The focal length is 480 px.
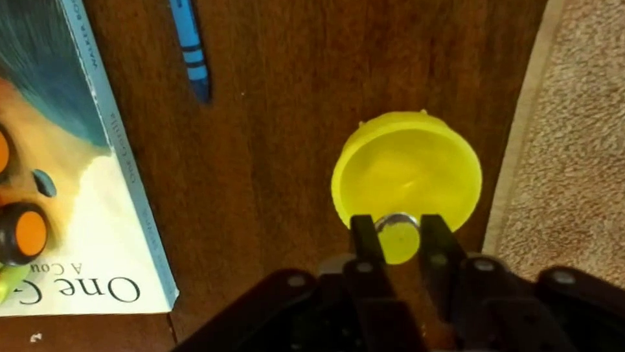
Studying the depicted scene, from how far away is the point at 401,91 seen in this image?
203mm

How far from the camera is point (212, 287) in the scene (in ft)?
0.880

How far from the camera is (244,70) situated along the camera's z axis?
0.664 ft

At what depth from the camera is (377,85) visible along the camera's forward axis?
20.2 cm

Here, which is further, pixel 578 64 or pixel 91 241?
pixel 91 241

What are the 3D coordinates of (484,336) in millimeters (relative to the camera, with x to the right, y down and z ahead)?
(38, 36, 105)

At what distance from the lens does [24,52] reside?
0.624 feet

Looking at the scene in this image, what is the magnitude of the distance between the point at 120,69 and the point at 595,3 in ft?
0.632

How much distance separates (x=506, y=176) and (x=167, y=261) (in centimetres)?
18.0

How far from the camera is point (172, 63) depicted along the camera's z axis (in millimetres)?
203

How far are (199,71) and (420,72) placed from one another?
92 mm

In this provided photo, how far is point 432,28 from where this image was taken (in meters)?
0.189

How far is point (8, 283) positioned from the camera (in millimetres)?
222

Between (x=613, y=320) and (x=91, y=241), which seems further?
(x=91, y=241)

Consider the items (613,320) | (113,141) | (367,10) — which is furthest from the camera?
(113,141)

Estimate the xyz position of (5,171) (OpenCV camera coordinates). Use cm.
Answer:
(-13.3, -0.2, 20.7)

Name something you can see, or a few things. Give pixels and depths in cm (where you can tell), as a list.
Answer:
- yellow bowl [414, 168]: 19.4 cm
- blue crayon [184, 25]: 18.8 cm
- clear round glass pebble [398, 240]

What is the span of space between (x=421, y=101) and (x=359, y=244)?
85mm
